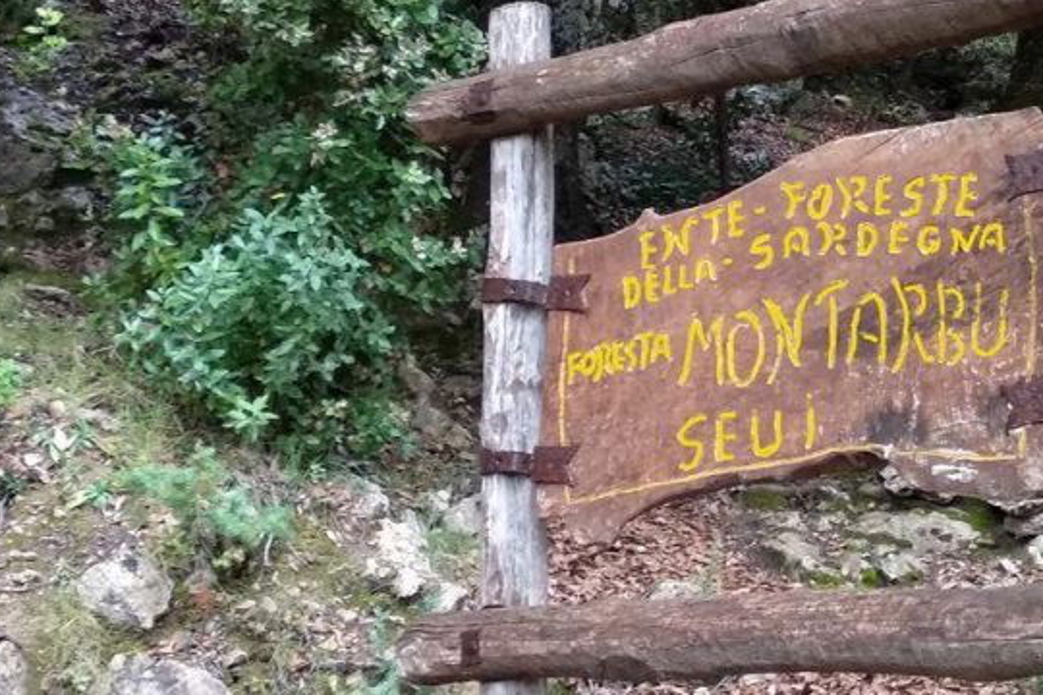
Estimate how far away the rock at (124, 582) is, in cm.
483.2
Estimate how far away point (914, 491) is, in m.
7.293
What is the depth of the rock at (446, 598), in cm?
550.0
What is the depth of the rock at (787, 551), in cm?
684.0
